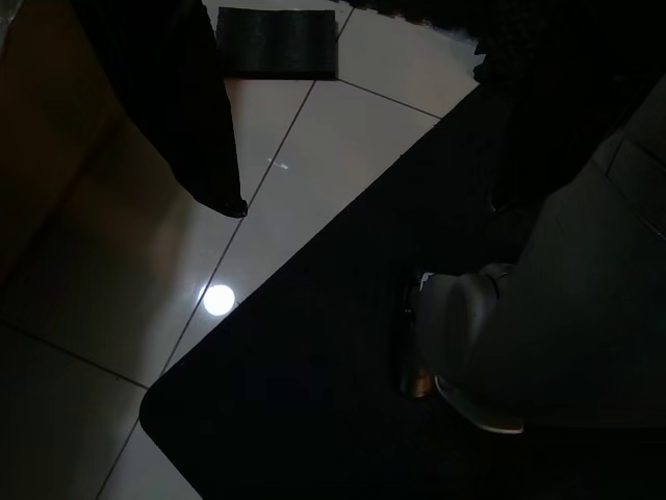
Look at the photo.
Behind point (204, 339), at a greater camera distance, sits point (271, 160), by 3.6 inches.
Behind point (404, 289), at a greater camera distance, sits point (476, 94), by 5.0 inches.
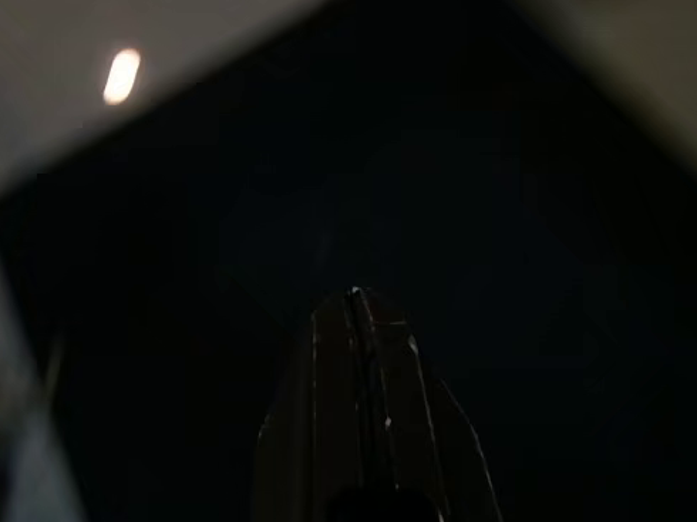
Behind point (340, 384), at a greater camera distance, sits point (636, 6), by 30.9 inches.
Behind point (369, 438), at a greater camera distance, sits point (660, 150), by 28.8 inches.
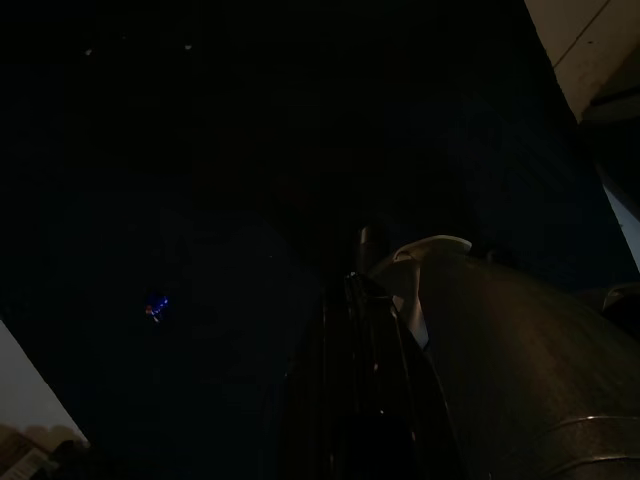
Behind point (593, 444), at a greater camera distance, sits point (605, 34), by 20.3 inches.
